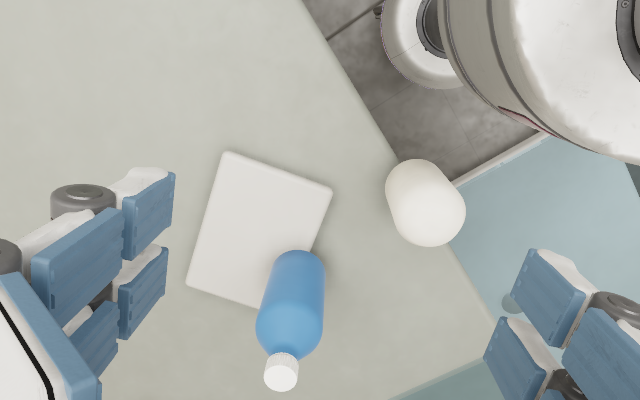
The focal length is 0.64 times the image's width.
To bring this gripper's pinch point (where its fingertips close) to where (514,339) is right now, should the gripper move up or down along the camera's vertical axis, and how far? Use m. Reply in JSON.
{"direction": "down", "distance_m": 0.022}

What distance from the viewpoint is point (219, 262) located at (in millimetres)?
759

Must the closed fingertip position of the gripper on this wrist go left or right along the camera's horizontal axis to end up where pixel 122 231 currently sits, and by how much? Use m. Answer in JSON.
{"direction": "left", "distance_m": 0.061}

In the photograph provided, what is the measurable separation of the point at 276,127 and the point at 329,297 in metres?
0.341

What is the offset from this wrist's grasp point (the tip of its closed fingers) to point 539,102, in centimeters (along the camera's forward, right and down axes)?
(21.1, 18.2, -10.9)

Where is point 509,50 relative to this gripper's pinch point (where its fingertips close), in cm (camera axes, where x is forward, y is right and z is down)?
(20.9, 15.6, -15.3)

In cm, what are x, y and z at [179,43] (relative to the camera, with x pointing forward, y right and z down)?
(65.2, -22.1, -24.6)

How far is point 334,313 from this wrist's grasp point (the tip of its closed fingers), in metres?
0.696

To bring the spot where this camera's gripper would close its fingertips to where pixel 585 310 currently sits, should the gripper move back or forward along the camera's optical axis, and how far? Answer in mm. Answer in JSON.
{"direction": "back", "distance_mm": 29}

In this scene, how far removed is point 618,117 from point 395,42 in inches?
33.27

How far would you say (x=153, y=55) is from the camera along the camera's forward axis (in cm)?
65.9

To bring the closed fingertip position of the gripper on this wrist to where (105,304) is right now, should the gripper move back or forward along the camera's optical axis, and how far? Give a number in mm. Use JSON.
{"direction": "back", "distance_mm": 35}

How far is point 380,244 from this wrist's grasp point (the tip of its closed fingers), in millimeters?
623

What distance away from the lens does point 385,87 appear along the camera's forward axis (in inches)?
60.22

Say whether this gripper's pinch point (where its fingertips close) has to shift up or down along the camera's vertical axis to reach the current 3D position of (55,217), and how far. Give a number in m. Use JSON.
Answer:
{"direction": "up", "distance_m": 0.021}

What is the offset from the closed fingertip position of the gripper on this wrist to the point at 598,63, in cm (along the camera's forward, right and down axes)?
(18.9, 21.9, -13.5)

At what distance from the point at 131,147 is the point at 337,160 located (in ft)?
1.164

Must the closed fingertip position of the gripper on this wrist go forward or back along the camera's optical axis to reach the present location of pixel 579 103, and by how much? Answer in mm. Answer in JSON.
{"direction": "forward", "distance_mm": 200}

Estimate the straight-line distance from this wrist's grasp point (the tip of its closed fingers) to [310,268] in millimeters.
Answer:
550

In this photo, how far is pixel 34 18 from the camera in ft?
2.124
